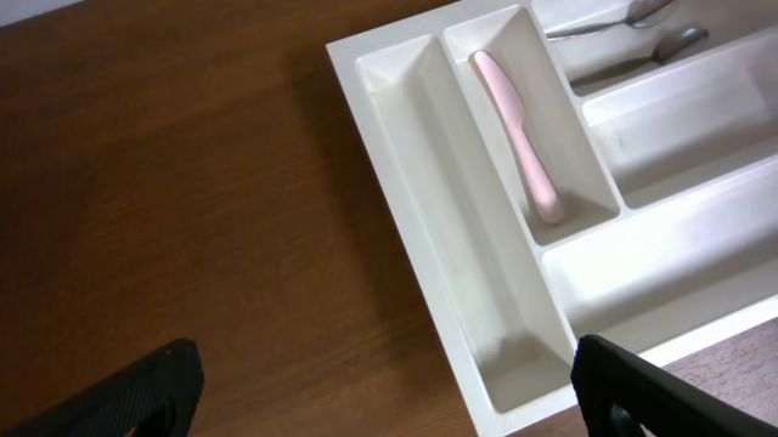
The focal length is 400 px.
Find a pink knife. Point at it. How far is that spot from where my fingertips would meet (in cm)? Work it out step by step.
Where the fingertips would meet: pixel (386, 358), depth ≈ 9.5 cm
Pink knife: pixel (503, 92), depth ≈ 37.0 cm
Forward = object depth - fingertip depth = 37.0 - 9.5 = 27.5 cm
Right of the fingertips ≈ 10.8 cm
Down from the fingertips ≈ -15.3 cm
Distance = √(forward² + right² + down²) = √(27.5² + 10.8² + (-15.3)²) = 33.3 cm
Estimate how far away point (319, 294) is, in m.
0.341
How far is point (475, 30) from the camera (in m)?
0.345
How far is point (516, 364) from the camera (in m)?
0.337
